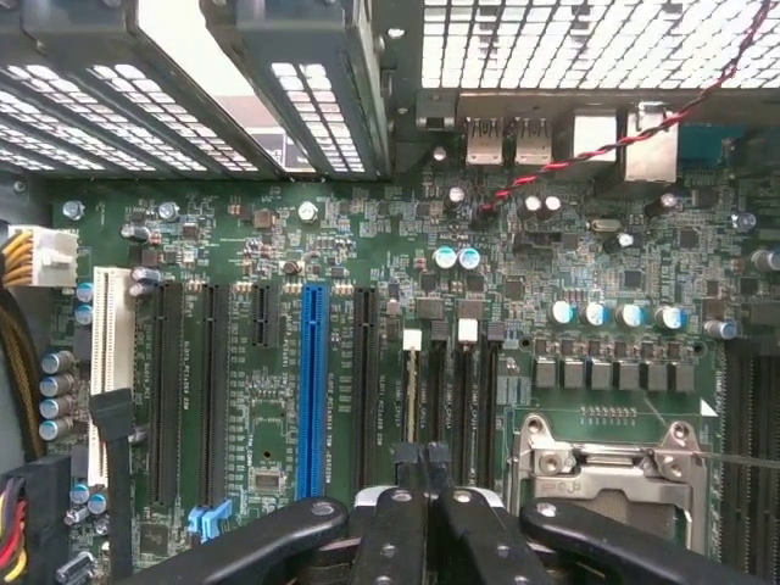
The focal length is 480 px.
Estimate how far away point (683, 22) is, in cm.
11.4
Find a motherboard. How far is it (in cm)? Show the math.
Position in the image: (321, 326)
Edge pixels: (68, 374), (725, 355)
Size in pixels = sqrt((725 - 68)^2 + (374 - 355)^2) = 657 px
Physical size: about 26.7 cm
Depth = focal length * physical size / size in pixels = 480 * 26.7 / 657 = 19.5 cm
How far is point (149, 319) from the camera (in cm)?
19.8
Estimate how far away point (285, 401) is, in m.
0.195
